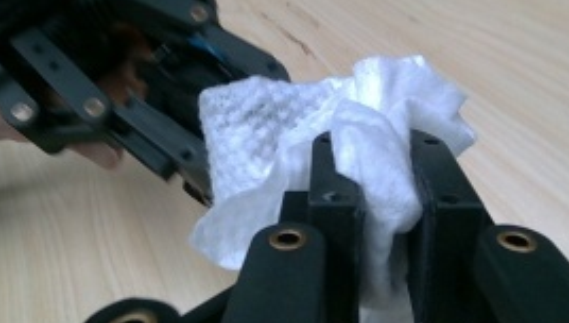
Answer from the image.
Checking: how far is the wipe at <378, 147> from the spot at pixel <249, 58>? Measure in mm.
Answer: 81 millimeters
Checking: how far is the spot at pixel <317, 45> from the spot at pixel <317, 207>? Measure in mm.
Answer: 300 millimeters
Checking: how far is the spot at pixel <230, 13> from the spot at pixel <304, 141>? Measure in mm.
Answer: 363 millimeters
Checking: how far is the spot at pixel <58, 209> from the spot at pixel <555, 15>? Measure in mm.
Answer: 359 millimeters
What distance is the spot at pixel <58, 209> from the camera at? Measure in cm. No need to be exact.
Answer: 31 centimeters
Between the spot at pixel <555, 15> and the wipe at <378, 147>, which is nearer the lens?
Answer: The wipe at <378, 147>
